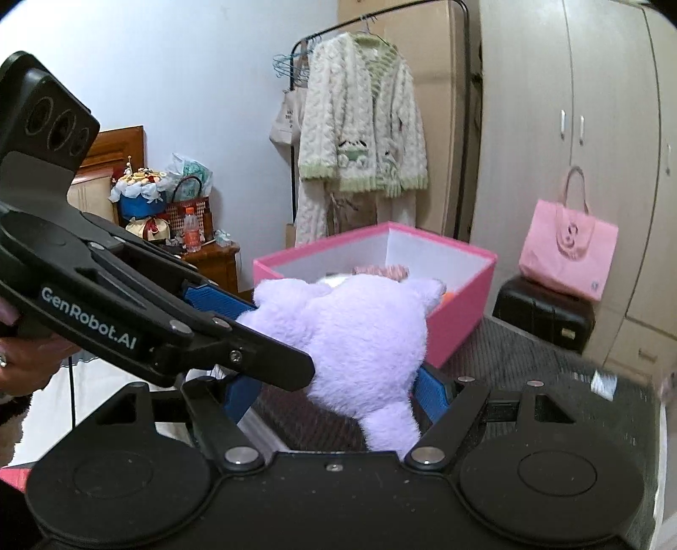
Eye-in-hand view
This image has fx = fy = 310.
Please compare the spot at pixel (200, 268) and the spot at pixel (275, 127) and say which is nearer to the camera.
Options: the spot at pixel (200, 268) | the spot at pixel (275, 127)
the spot at pixel (200, 268)
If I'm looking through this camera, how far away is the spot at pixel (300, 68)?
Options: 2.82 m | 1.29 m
1.29 m
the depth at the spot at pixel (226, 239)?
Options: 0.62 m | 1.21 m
1.21 m
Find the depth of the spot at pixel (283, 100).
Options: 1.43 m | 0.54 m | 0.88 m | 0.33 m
1.43 m
